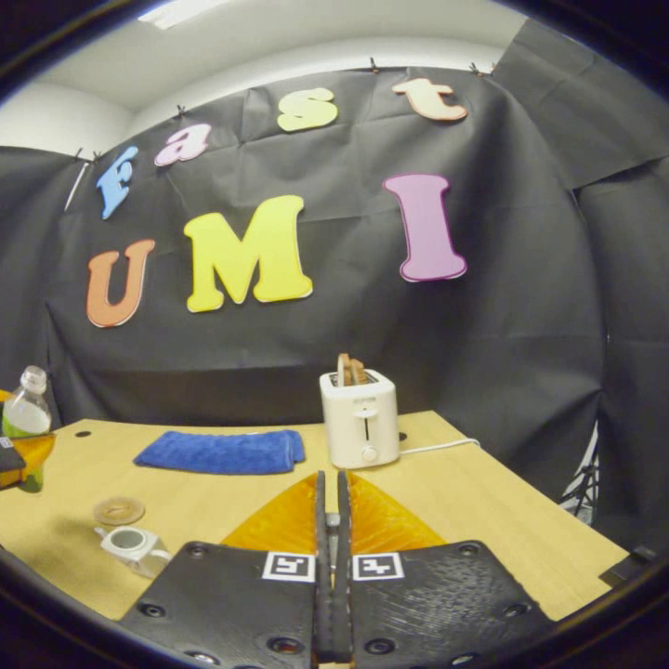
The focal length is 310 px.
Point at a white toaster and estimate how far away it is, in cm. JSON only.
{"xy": [358, 405], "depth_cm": 48.5}
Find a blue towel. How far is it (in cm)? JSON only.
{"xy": [268, 452], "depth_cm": 59.8}
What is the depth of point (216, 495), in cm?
43.6
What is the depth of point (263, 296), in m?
0.740
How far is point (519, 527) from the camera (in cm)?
25.6
